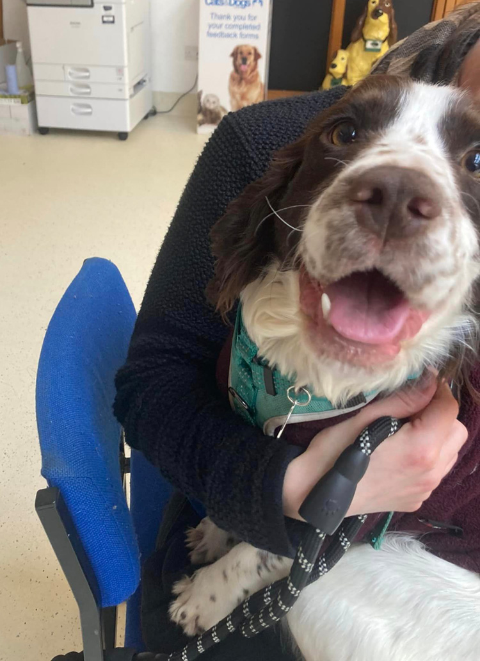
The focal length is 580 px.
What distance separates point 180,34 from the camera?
16.8 feet

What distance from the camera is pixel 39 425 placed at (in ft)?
2.47

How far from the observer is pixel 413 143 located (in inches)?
29.9

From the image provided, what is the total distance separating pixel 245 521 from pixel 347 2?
5.20 m

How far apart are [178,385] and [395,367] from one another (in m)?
0.37

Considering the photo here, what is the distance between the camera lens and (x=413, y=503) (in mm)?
857

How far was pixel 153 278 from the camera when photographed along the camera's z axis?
42.5 inches

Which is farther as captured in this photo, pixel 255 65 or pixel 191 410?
pixel 255 65

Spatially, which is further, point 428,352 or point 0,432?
point 0,432

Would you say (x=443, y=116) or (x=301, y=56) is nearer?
(x=443, y=116)

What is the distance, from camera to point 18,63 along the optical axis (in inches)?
188

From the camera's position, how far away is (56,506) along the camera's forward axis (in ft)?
2.22

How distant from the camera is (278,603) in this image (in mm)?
797

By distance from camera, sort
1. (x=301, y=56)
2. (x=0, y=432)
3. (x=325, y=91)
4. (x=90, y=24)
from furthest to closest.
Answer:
(x=301, y=56), (x=90, y=24), (x=0, y=432), (x=325, y=91)

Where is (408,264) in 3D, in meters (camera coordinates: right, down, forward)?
(0.18, -0.07, 0.62)

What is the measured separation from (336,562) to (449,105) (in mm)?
673

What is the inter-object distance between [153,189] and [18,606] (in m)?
2.81

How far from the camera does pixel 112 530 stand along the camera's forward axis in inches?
30.4

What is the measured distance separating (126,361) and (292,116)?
21.9 inches

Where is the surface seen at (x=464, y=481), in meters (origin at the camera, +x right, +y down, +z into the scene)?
(0.35, 0.24, 0.91)

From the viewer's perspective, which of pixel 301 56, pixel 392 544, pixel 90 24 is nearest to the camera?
pixel 392 544

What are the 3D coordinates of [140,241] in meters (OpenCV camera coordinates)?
(-0.54, -0.48, 3.16)

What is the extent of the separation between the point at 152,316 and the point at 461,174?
553 millimetres
